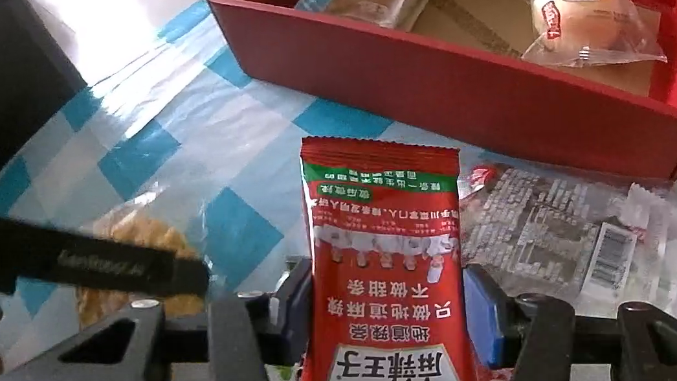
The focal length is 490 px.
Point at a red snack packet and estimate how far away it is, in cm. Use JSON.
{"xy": [388, 343], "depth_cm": 11.2}
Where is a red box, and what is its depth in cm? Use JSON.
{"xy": [510, 106], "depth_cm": 22.1}
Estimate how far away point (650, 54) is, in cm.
24.4
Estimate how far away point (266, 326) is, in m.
0.09
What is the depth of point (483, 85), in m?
0.22
